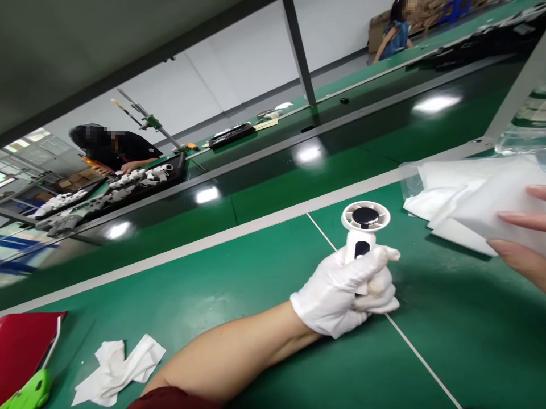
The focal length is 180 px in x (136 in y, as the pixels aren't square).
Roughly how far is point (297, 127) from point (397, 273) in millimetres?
974

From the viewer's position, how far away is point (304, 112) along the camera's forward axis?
949mm

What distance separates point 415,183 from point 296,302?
0.339 metres

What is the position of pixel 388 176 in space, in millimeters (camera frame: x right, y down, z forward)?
(232, -75, 381)

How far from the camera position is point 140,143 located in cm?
130.6

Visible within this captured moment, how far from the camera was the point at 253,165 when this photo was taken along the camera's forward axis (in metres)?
1.379

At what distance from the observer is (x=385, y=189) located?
361 millimetres

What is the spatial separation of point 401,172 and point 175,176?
836 mm

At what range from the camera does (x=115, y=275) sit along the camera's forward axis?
424 mm

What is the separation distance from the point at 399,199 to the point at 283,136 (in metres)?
0.809

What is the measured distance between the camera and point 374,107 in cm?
64.9

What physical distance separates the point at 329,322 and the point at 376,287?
0.060m

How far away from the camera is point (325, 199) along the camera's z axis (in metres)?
0.390

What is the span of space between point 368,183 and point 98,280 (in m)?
0.731

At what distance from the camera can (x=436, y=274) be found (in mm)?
240

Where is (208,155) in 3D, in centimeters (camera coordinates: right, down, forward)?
(-37.3, -37.6, 100.4)

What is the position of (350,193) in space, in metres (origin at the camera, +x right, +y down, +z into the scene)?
(0.158, -0.031, 0.383)

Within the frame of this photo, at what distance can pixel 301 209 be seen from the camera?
39.1 cm
